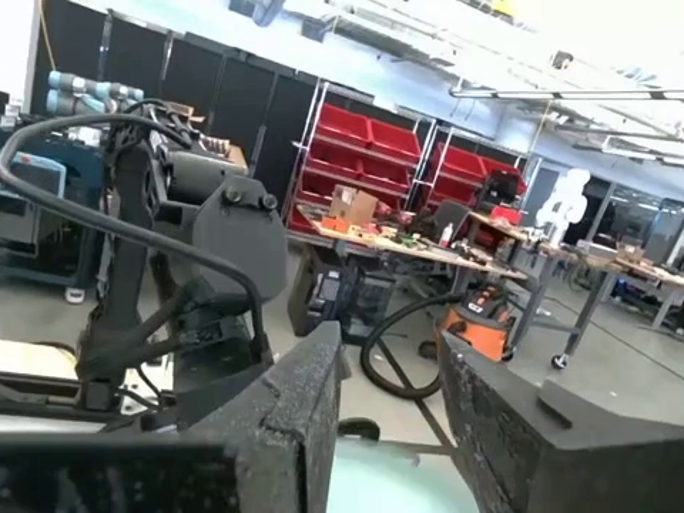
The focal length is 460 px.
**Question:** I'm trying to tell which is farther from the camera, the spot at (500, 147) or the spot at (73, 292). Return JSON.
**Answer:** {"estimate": "spot at (500, 147)"}

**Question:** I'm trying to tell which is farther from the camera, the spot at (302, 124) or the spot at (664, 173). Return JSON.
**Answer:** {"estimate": "spot at (664, 173)"}

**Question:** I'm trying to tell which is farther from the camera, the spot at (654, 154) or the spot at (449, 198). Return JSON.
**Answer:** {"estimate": "spot at (654, 154)"}

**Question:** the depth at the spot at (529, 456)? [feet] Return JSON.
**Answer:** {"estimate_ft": 0.2}

